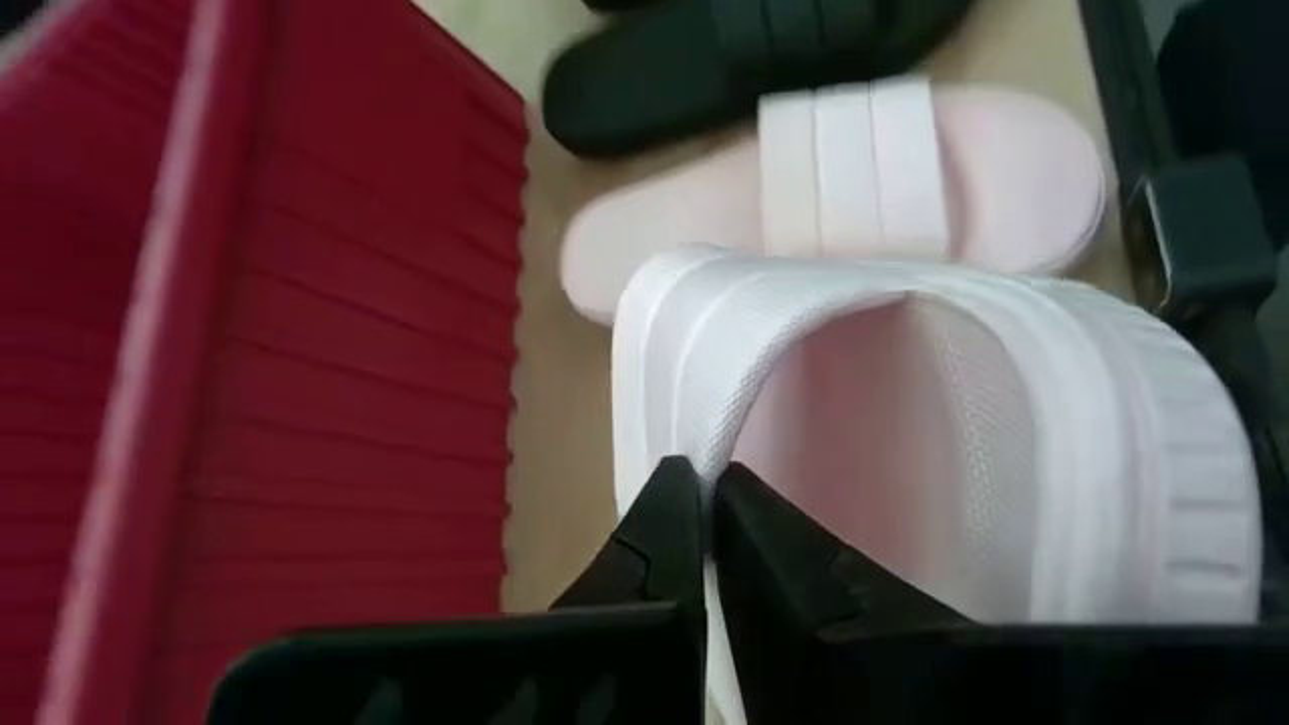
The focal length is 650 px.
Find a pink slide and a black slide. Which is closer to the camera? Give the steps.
Pink slide: pixel (893, 170), depth ≈ 25.2 cm
Black slide: pixel (659, 79), depth ≈ 35.8 cm
Comparison: 25.2 < 35.8
Answer: pink slide
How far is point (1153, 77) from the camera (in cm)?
25.8
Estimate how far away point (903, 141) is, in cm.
25.4
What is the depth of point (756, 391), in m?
0.102
